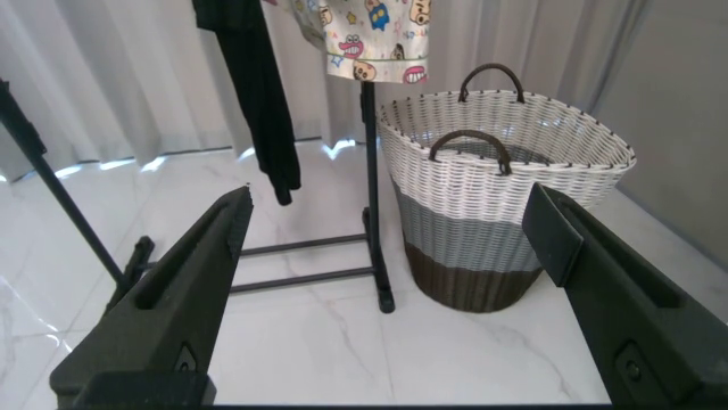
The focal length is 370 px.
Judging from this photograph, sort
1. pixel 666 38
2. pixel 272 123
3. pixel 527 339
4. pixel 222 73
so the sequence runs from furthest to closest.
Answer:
pixel 222 73
pixel 666 38
pixel 527 339
pixel 272 123

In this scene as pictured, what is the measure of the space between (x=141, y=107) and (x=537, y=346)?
161.5 centimetres

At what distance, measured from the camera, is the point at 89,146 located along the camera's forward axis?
4.990 ft

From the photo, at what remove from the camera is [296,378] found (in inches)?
32.35

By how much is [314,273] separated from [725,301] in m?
1.08

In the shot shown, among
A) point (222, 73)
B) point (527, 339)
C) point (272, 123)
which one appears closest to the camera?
point (272, 123)

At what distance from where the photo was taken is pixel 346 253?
1.12 metres

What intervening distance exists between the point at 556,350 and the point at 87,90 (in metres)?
1.78

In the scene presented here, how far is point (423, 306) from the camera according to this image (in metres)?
0.96

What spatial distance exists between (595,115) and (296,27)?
3.944ft

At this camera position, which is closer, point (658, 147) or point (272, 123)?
point (272, 123)

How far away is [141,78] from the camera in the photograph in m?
1.41

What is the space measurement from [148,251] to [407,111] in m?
0.91

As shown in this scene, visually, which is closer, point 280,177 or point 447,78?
point 280,177

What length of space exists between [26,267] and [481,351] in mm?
1348

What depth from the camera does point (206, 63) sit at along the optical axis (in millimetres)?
1381

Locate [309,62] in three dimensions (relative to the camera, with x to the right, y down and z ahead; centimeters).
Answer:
(-20.4, -54.7, 141.9)

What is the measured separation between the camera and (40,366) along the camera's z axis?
2.835 ft

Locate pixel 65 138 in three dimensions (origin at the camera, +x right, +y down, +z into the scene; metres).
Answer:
(-1.238, -0.269, 1.504)

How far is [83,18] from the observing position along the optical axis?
4.060 ft

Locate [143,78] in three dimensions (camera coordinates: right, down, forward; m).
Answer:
(-0.847, -0.485, 1.407)

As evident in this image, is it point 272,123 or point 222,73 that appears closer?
point 272,123

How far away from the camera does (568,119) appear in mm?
819
